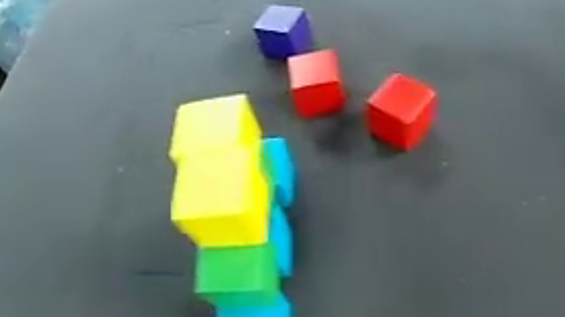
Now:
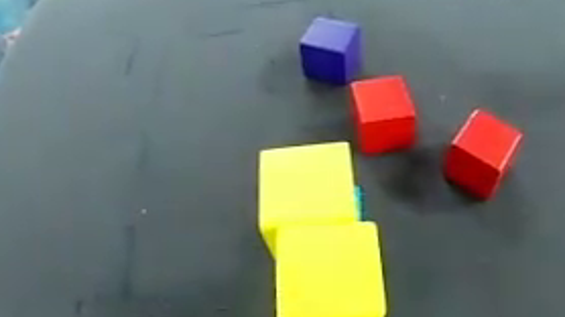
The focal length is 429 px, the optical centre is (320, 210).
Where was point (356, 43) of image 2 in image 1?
[304, 25]
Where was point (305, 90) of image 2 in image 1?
[264, 68]
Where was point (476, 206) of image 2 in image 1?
[397, 166]
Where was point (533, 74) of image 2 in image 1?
[473, 44]
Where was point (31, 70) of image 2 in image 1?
[43, 60]
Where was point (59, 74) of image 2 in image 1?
[66, 63]
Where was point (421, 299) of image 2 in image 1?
[339, 239]
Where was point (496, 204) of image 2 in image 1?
[418, 158]
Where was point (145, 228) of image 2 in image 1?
[124, 184]
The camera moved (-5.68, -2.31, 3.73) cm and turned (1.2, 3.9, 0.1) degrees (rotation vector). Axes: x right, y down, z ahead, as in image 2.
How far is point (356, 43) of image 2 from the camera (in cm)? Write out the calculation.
Same point in image 1: (304, 25)
Lens distortion: too large to triangulate
Depth ≈ 26.4 cm
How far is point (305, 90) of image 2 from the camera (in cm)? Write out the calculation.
Same point in image 1: (264, 68)
Lens distortion: too large to triangulate
Depth ≈ 27.6 cm
